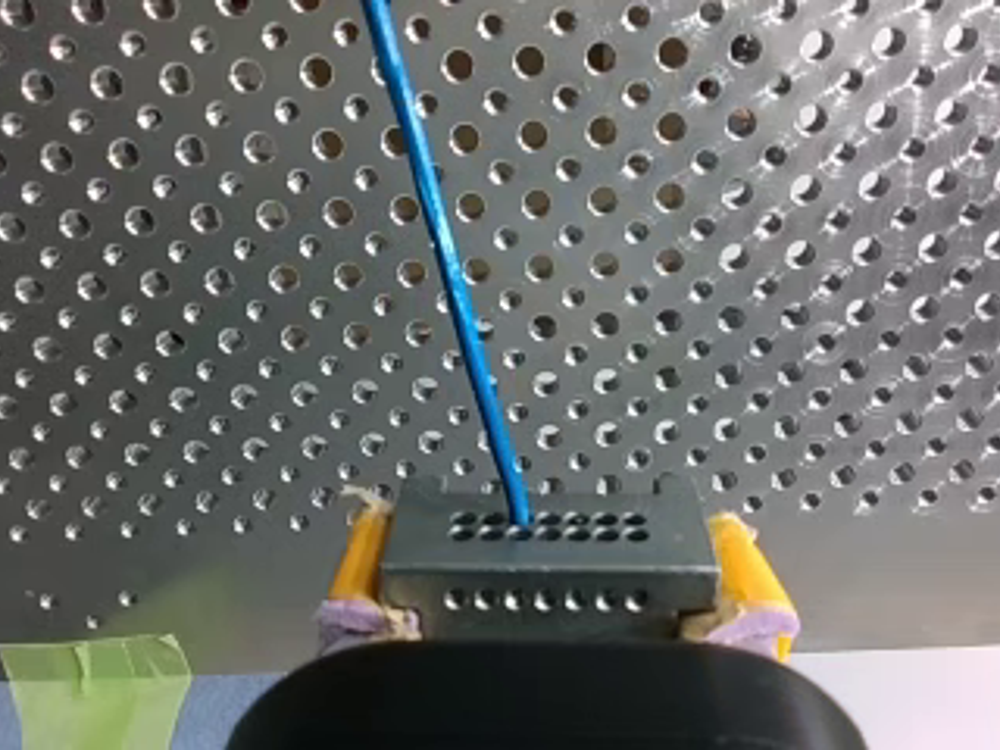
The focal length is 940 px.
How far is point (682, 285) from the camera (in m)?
0.294
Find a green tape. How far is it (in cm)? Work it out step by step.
Position in the image: (98, 692)
Edge pixels: (17, 700), (185, 691)
Apparent size = √((185 - 17)² + (700 - 691)²) = 168 px
Physical size ≈ 6.7 cm
Distance = focal length · physical size / apparent size = 940 · 6.7 / 168 = 37.5 cm
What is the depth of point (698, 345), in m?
0.307
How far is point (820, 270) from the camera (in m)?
0.292
